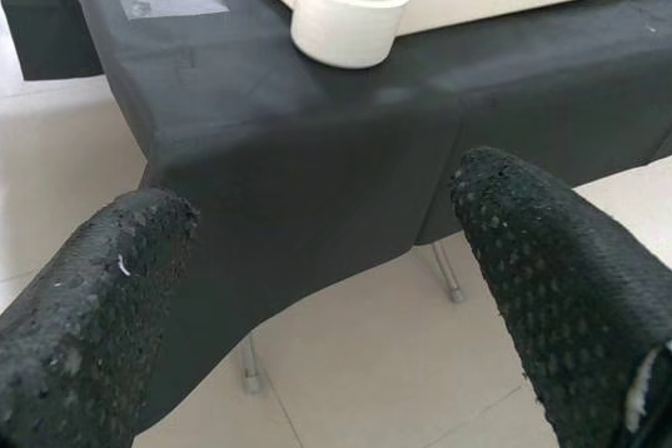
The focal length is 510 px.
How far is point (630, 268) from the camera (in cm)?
6.4
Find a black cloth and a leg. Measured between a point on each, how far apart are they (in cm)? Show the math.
Black cloth: pixel (586, 300), depth ≈ 6.5 cm
Leg: pixel (249, 377), depth ≈ 83.6 cm
Difference in the image plane ≈ 36.0 cm
Depth difference = 83.6 − 6.5 = 77.1 cm
Distance = √(difference in the image plane² + depth difference²) = √(36.0² + 77.1²) = 85.1 cm
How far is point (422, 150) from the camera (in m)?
0.278
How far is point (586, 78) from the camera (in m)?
0.318
